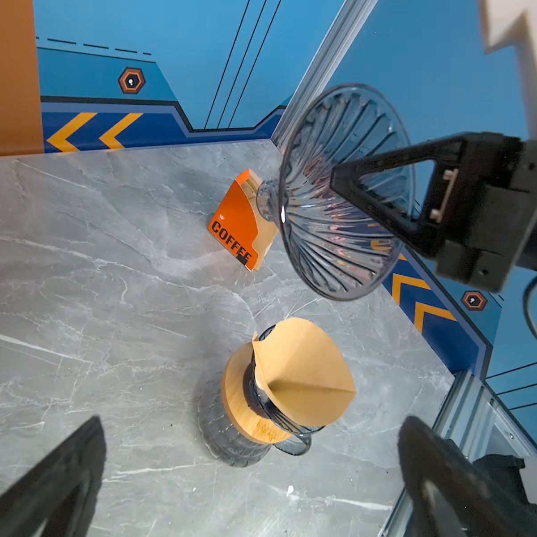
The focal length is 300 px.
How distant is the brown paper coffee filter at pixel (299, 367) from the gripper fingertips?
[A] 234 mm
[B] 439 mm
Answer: A
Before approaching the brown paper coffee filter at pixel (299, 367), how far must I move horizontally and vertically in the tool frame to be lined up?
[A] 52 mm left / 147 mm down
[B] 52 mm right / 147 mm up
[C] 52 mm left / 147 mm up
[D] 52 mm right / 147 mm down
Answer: D
